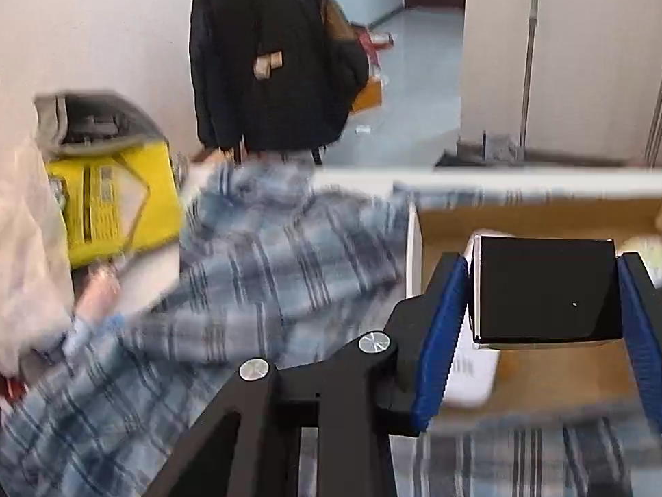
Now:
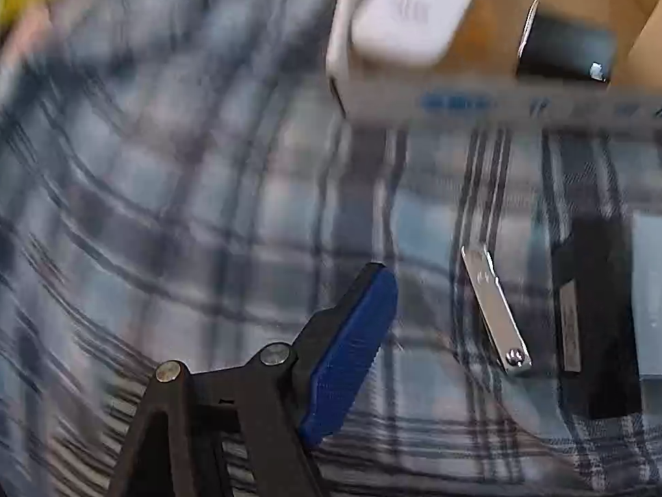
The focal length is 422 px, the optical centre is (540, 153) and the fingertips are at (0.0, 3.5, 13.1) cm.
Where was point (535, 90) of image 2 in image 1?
[554, 408]
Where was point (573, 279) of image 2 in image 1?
out of view
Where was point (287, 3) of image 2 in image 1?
[353, 326]
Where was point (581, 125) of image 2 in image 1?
[589, 417]
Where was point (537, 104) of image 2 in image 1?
[556, 413]
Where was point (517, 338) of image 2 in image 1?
out of view
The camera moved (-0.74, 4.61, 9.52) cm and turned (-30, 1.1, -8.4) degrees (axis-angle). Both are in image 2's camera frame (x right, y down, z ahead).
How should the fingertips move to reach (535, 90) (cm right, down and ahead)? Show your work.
Same point in image 1: (554, 408)
Lens distortion: too large to triangulate
Depth by eye ≈ 15.7 cm
Right of the camera = (x - centre x) · depth / focal length = (535 - 540) · 15.7 / 422 = -0.2 cm
Down from the camera = (y - centre y) · depth / focal length = (90 - 153) · 15.7 / 422 = -2.3 cm
From the fingertips = (right, down, depth) - fingertips = (-0.2, -2.3, 15.7) - (0.0, 3.5, 13.1) = (-0.2, -5.8, 2.6) cm
Would the fingertips close on that exact spot? no
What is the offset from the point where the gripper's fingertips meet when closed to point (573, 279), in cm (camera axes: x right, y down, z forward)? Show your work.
Same point in image 1: out of view, so can't triangulate
Depth by eye ≈ 13.3 cm
Right of the camera = (x - centre x) · depth / focal length = (573 - 540) · 13.3 / 422 = 1.0 cm
Down from the camera = (y - centre y) · depth / focal length = (279 - 153) · 13.3 / 422 = 4.0 cm
From the fingertips = (right, down, depth) - fingertips = (1.0, 4.0, 13.3) - (0.0, 3.5, 13.1) = (1.0, 0.5, 0.2) cm
Would the fingertips close on that exact spot? yes
